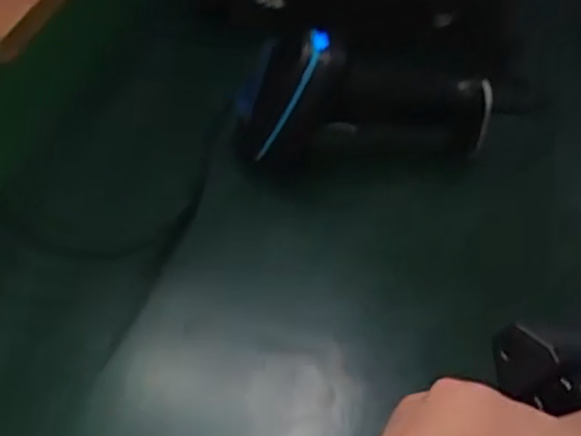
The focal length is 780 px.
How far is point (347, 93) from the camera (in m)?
0.50
